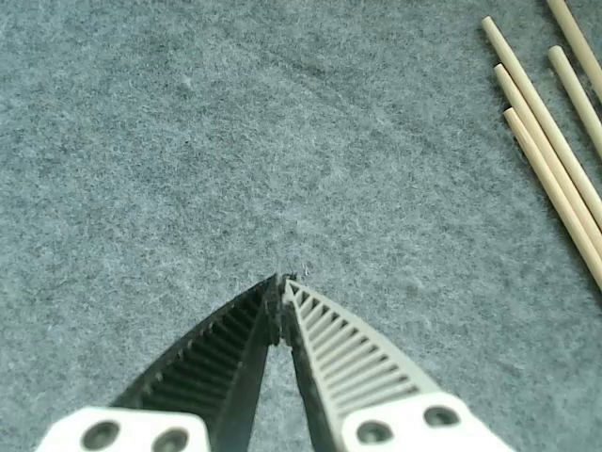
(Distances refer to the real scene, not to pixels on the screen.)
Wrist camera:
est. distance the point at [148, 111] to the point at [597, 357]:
8.4 in
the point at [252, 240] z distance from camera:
7.0 in
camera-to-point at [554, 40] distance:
7.6 in
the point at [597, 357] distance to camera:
6.8 in
